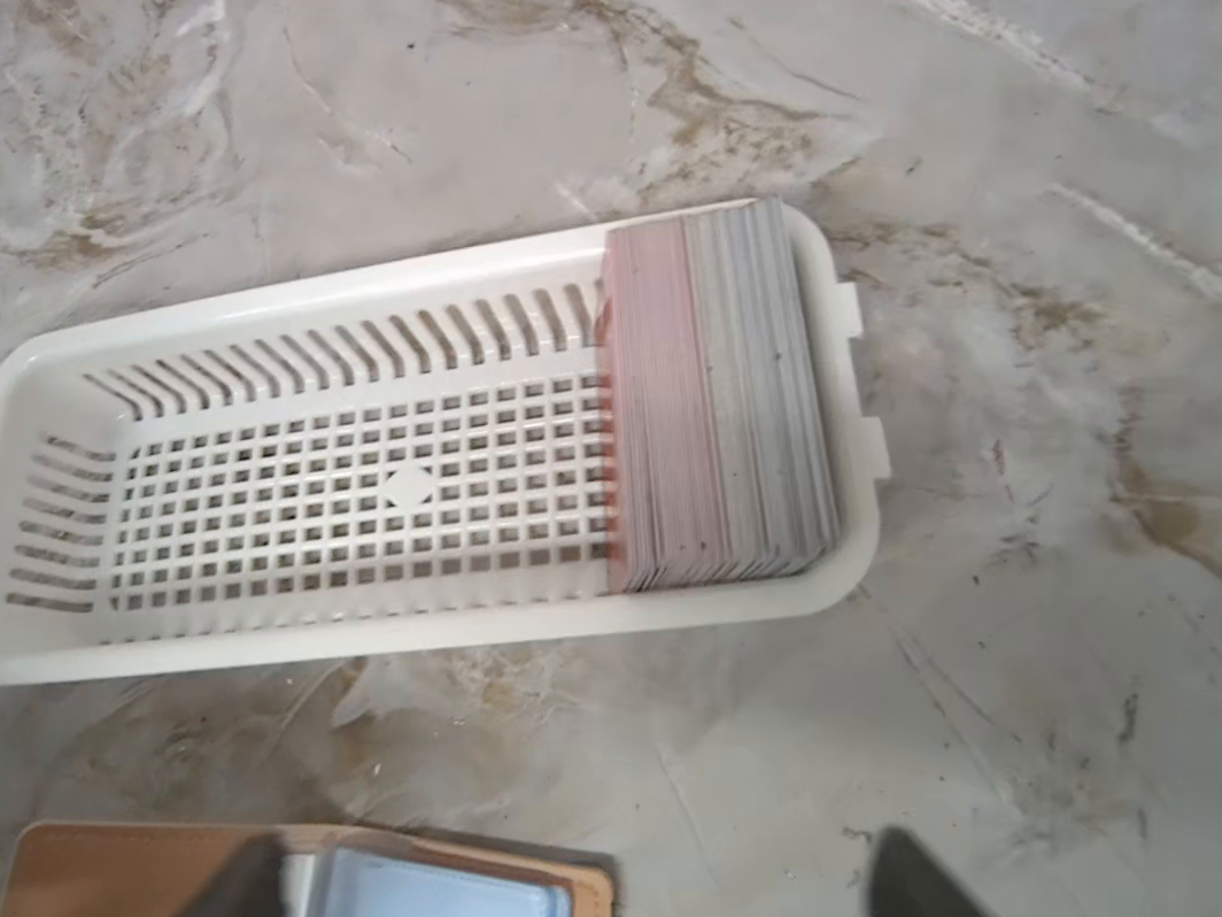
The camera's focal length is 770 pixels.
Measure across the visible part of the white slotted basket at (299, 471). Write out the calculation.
True size: about 10.8 cm
Edges: (386, 265), (420, 648)
Size in pixels = sqrt((420 - 386)^2 + (648 - 265)^2) = 385 px
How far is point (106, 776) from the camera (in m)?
0.249
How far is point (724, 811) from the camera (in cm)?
20.5
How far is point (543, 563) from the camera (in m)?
0.238
